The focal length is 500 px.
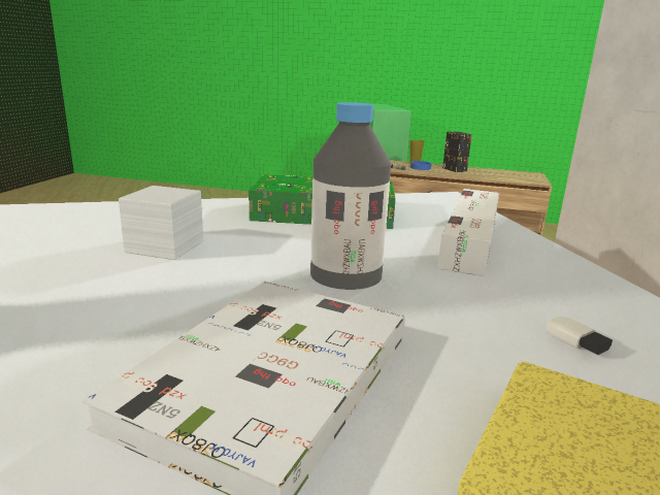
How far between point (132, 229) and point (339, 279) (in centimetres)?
20.9

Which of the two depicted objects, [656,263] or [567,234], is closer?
[656,263]

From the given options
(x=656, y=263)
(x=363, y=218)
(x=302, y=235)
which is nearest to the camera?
(x=363, y=218)

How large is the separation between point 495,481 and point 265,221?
440mm

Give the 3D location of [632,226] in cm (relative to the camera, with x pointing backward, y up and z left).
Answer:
(-71.8, 3.0, -43.2)

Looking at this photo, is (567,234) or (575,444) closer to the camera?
(575,444)

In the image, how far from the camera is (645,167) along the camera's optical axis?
2.273ft

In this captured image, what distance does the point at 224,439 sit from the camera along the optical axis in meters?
0.234

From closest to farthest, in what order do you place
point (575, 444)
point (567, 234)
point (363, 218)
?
point (575, 444), point (363, 218), point (567, 234)

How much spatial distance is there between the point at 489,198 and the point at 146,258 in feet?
1.293

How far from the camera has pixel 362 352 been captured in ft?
1.014

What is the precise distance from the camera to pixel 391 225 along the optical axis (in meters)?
0.594

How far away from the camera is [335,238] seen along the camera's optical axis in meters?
0.421

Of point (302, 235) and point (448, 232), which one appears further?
point (302, 235)

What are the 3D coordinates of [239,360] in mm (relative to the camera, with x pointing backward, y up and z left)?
(-296, -66, 53)

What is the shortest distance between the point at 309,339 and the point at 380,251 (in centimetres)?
14.2

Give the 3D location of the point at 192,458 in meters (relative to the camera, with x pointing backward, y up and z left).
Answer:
(-0.234, -0.098, 0.064)

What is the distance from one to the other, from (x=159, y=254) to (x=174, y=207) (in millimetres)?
50

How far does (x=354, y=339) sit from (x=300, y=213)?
0.971 ft

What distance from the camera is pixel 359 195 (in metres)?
0.406

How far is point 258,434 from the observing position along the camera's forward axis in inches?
9.39

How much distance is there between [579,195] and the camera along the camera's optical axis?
0.816 meters

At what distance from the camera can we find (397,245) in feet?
1.781
